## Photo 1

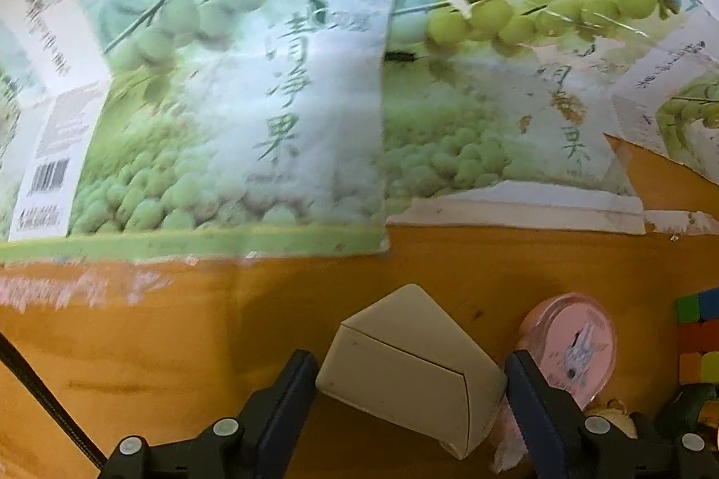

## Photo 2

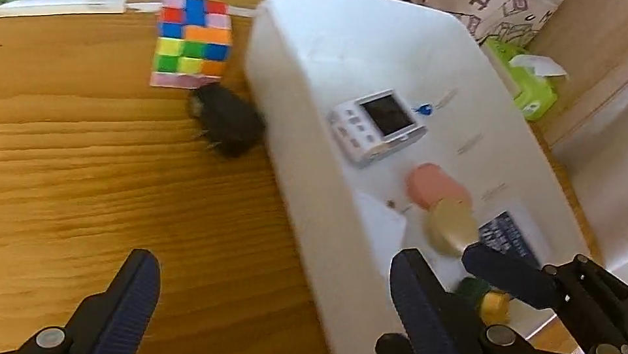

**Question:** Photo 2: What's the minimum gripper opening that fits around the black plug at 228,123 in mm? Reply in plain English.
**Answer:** The real width of the black plug at 228,123 is roughly 46 mm.

